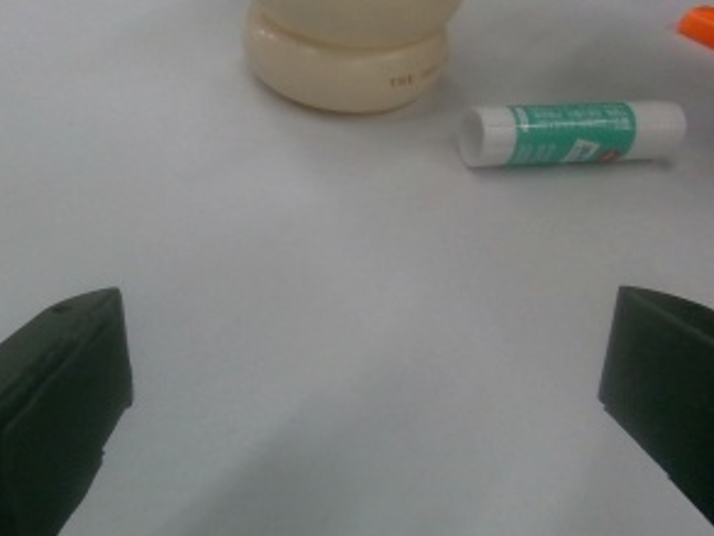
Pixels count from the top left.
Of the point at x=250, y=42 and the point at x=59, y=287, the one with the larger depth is the point at x=250, y=42.
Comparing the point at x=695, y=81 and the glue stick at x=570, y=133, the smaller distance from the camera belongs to the glue stick at x=570, y=133.
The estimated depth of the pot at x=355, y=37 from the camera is 22.2 cm.
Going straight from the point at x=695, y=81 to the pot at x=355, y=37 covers 22.2 cm.
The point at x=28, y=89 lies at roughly 23.4 cm from the camera.
